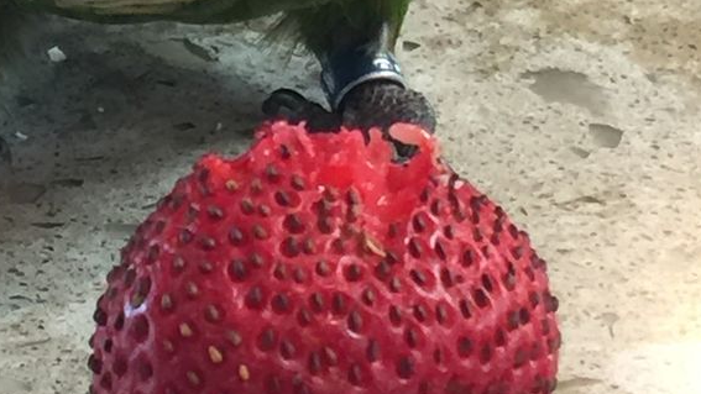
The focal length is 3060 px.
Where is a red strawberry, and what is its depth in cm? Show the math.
Location: (319, 324)
Edges: (89, 362), (549, 287)
Span in the image = √((549 − 89)² + (362 − 287)²) = 466 px
Physical span ≈ 5.2 cm
Distance from the camera = focal length × physical span ÷ span in the image = 3060 × 5.2 ÷ 466 = 34.1 cm
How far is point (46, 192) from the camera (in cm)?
42.2
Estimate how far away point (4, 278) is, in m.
0.403
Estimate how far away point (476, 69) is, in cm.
44.4
